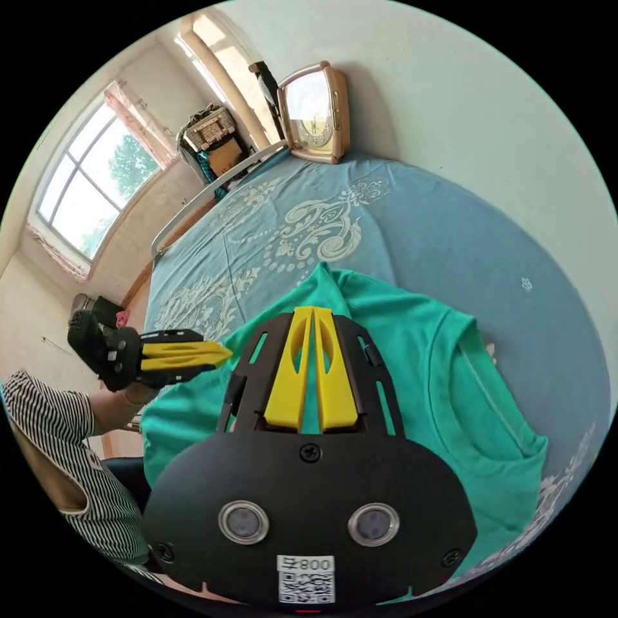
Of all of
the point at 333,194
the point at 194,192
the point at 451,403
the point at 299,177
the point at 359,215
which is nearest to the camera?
the point at 451,403

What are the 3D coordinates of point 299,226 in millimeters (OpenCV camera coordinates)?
(-33, -232, 442)

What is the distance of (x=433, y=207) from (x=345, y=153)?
47.8 cm

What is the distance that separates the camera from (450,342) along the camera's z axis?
19.9 centimetres

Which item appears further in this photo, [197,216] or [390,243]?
[197,216]

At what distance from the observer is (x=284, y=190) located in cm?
57.0

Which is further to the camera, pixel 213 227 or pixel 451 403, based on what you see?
pixel 213 227

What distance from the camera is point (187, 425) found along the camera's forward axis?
27.3 centimetres

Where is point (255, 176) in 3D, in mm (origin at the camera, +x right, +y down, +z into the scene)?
(-289, -715, 754)

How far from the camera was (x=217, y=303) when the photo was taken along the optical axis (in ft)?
1.427

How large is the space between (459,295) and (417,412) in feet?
0.622

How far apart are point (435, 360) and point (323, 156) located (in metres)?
0.777

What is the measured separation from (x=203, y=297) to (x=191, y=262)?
0.254 metres

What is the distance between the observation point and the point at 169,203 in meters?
2.135

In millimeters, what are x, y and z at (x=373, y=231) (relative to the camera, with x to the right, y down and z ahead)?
(129, -174, 343)

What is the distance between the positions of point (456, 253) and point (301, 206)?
423 millimetres

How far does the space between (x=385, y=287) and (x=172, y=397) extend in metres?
0.506

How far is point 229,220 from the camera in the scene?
0.630 m

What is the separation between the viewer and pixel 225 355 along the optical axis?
10.98 inches

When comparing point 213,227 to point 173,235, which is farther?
point 173,235

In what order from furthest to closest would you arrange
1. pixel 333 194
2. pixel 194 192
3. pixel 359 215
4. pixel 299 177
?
pixel 194 192
pixel 299 177
pixel 333 194
pixel 359 215

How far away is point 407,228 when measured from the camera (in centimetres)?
31.5

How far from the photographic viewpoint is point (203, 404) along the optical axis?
11.76 inches
